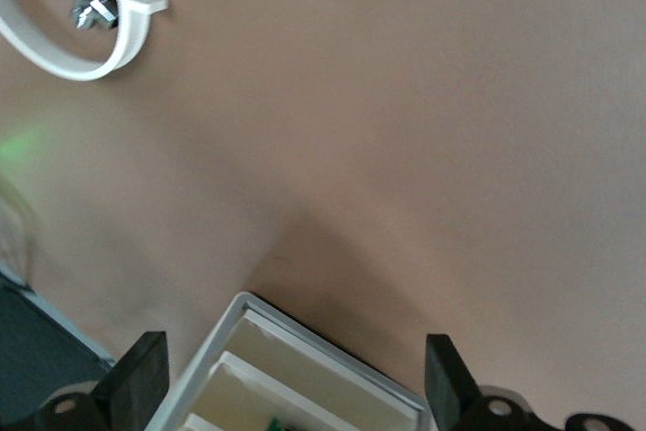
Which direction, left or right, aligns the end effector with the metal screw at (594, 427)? right
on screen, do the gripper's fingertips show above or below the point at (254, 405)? above
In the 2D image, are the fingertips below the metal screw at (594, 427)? no
